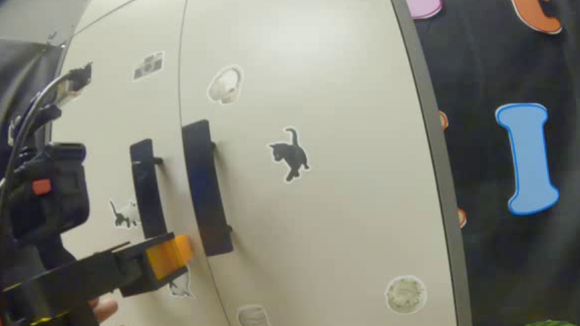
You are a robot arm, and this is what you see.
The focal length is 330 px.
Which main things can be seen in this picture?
Cabinet, door handles, stickers, gripper, colourful cut-out shapes, black backdrop
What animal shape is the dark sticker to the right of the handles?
A black cat
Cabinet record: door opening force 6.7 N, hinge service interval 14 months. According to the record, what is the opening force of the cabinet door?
The cabinet door's opening force is 6.7 N.
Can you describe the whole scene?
A pale two-door cabinet with dark handles and assorted stickers fills most of the view, seen at a tilt. A black gripper with an orange tip reaches in from the left. On the right, colourful cut-out shapes hang against a black backdrop.
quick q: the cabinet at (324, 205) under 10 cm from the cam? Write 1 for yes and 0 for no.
0
